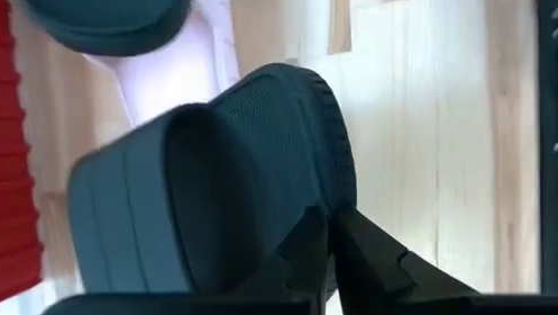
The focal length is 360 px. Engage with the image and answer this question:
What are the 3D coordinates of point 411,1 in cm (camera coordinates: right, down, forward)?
(7.9, -9.2, 21.0)

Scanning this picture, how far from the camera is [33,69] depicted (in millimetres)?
354

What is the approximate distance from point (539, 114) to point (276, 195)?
0.521 feet

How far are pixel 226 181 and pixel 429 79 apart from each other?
14.1cm

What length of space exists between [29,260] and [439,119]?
0.371 meters

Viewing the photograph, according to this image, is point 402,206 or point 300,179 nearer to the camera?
point 300,179

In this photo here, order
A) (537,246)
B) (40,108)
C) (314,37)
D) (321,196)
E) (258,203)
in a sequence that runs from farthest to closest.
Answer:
(40,108) → (314,37) → (537,246) → (258,203) → (321,196)

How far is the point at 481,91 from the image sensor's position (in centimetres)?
19.9

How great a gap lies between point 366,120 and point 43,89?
30.5 cm

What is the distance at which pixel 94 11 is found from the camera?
159 mm

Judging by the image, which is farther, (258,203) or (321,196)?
(258,203)

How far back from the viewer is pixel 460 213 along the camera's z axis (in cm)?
20.8

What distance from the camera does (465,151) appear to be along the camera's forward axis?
20.5 centimetres

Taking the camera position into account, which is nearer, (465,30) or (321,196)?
(321,196)

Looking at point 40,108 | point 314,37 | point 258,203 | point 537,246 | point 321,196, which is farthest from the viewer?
point 40,108

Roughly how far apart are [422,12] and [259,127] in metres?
0.141

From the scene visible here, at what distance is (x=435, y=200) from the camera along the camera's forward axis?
214mm

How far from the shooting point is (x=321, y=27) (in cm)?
23.5

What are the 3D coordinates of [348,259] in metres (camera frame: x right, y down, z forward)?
(0.016, 0.023, 0.082)

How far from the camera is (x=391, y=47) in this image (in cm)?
21.8

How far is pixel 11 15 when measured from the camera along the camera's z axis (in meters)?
0.353

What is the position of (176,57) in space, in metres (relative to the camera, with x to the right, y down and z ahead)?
(-0.069, -0.068, 0.251)

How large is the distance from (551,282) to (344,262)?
0.177 m
